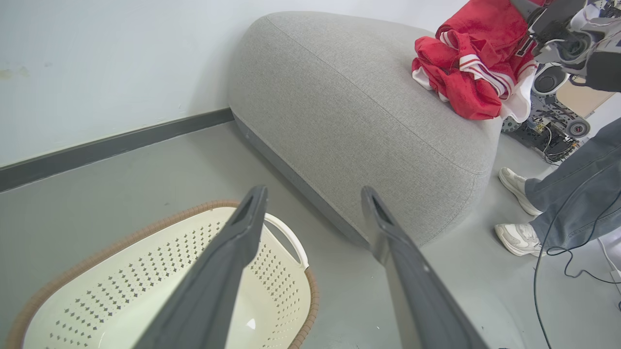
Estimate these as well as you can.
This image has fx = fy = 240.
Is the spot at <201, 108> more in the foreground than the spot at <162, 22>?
No.

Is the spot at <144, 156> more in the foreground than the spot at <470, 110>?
No.

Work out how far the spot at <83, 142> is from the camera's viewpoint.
421 millimeters.

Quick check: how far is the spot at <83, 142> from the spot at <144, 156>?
109 millimeters.

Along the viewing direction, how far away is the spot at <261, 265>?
414 millimeters.

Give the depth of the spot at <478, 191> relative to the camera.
376 millimeters.

